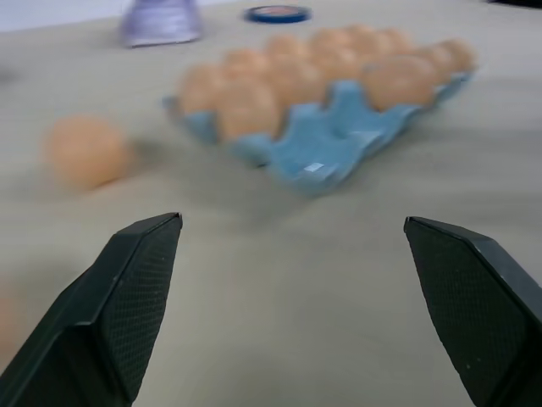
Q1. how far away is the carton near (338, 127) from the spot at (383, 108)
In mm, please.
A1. Straight line: 48 millimetres.

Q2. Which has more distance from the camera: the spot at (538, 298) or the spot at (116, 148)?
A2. The spot at (116, 148) lies farther out.

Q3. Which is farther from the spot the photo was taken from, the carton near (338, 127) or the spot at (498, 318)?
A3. Farther: the carton near (338, 127)

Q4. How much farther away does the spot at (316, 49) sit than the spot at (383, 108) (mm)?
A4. Estimated 39 millimetres.

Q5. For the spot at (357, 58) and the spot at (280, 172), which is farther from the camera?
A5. I'd go with the spot at (357, 58).

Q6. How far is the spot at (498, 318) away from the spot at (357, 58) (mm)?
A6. 235 millimetres

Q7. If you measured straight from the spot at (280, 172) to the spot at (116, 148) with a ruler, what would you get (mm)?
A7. Straight line: 101 millimetres.

